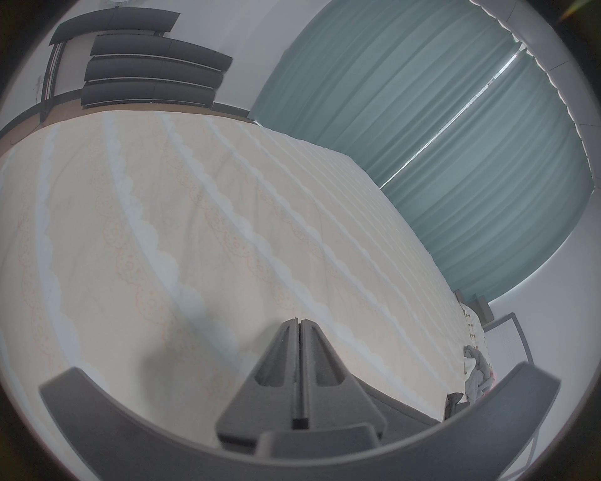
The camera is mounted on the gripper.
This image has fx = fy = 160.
Q1. Distance of point x=354, y=307 from the lens? Answer in metres. Reply in plain English.
A1. Point x=354, y=307 sits about 0.175 m away.

Q2. Distance of point x=373, y=148 from the lens? Answer in metres. Reply in plain English.
A2. Point x=373, y=148 sits about 1.154 m away.

Q3. Distance of point x=419, y=260 from the lens? Answer in metres. Reply in plain English.
A3. Point x=419, y=260 sits about 0.573 m away.

